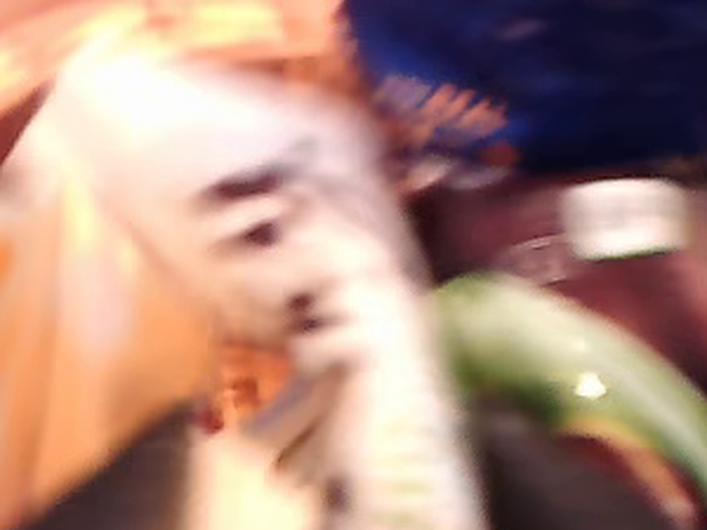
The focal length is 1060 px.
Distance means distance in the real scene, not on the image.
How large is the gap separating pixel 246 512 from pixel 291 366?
0.015 meters

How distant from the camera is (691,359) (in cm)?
12.7

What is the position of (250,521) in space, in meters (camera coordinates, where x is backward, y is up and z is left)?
(-0.104, -0.025, 0.010)

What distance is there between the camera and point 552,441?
0.116 metres

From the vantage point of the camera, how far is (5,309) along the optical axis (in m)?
0.113

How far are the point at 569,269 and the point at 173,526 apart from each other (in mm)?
56

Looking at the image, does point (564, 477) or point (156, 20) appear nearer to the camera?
point (564, 477)

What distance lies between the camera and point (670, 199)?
0.454ft

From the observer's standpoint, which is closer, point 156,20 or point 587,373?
point 587,373

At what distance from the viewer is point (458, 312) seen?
0.124 m

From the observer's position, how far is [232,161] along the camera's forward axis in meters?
0.107

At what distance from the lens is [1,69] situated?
0.613ft

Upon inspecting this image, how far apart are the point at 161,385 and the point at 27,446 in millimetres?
15

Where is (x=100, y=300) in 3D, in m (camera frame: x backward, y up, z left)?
(-0.110, -0.004, 0.026)

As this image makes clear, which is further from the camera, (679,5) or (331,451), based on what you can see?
(679,5)

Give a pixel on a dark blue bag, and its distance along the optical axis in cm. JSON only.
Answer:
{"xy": [661, 45], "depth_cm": 14.1}

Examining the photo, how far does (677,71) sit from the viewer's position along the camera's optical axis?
14.1cm

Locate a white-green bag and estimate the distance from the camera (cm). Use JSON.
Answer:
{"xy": [331, 399], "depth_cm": 10.5}
